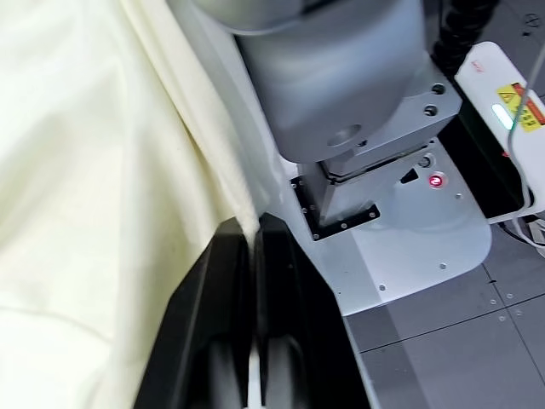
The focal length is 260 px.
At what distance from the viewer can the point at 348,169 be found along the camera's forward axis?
220 mm

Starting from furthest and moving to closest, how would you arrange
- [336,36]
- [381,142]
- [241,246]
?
[381,142] > [336,36] > [241,246]

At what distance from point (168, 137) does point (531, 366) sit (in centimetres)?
101.3

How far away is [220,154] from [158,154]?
2.4 cm

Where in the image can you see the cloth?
(94, 171)

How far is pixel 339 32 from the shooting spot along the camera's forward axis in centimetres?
9.6

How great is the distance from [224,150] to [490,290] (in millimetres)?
926

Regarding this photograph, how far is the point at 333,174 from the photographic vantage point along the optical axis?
236mm

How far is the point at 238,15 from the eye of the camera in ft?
0.26

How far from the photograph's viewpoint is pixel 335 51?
0.10m

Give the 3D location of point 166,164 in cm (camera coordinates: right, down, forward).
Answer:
(-3.7, -1.8, 9.2)

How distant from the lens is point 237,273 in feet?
0.21

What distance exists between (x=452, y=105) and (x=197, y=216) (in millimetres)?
202

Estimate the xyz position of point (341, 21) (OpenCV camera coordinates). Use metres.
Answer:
(0.025, -0.069, 0.092)

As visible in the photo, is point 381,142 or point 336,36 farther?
point 381,142

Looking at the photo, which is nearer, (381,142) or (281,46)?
(281,46)

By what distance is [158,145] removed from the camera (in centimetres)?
9.1

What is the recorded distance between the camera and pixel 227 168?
0.08 meters
